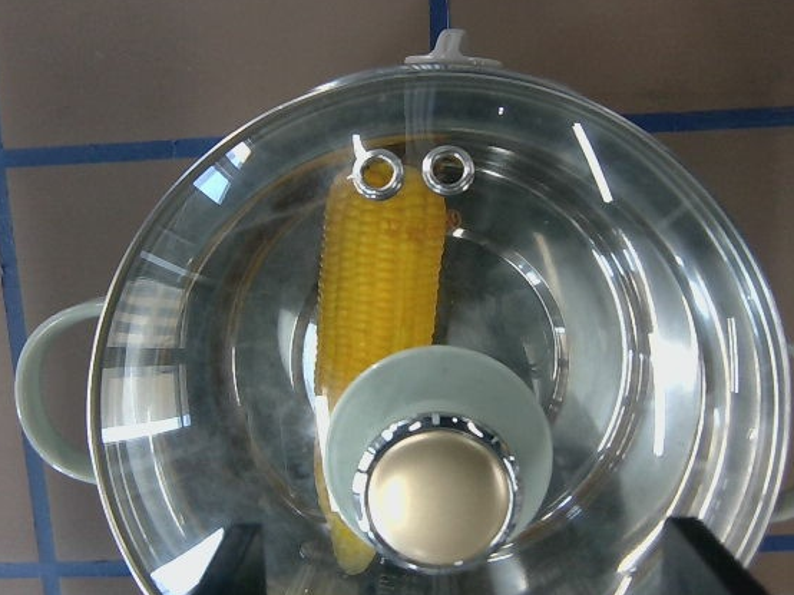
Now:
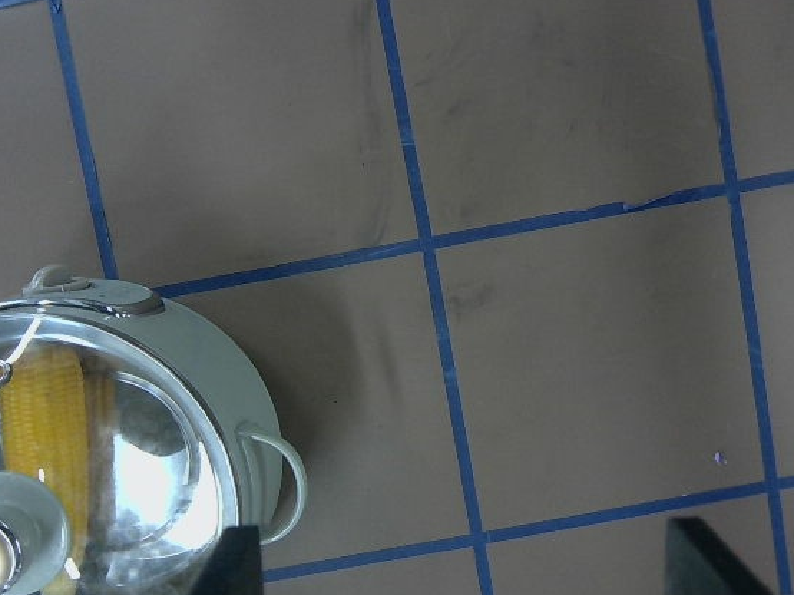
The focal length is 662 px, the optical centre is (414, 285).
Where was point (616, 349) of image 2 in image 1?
out of view
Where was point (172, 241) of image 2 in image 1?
[541, 52]
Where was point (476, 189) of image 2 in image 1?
out of view
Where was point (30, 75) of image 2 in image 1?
out of view
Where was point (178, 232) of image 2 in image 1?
[551, 41]
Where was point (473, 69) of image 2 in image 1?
out of view
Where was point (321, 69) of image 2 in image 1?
out of view
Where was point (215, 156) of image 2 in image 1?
out of view
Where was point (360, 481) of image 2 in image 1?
hidden
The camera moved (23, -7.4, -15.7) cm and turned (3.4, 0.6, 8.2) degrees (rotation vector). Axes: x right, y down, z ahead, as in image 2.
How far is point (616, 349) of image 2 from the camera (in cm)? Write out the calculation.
In image 1: out of view, so can't triangulate
Depth by eye ≈ 51.4 cm
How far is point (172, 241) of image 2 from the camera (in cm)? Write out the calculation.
In image 1: (541, 52)
Lens distortion: small
With the camera's turn undone = (541, 52) rotated by (-3.4, -0.6, -8.2) degrees = (500, 81)
Shift in x = 500 - 172 = 328 px
Pixels from centre = 500 - 414 = 86 px
Depth = (focal length * move right - pixels from centre * move ahead) / shift = (662 * 23 - 86 * (-15.7)) / 328 = (15226 - (-1350.2)) / 328 = 16576.2 / 328 = 50.5 cm
